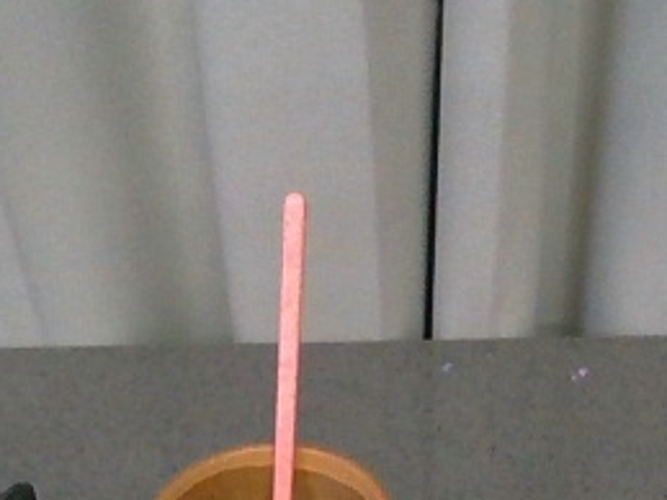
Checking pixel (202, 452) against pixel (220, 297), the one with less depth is pixel (202, 452).
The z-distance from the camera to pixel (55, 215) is 61.9 centimetres.
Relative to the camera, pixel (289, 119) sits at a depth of 58.6 centimetres.
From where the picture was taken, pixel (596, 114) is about 63.3 centimetres away.
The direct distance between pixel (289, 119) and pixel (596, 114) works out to 19.3 centimetres.
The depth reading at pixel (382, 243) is 62.3 centimetres.
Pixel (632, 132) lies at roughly 61.6 centimetres from the camera.
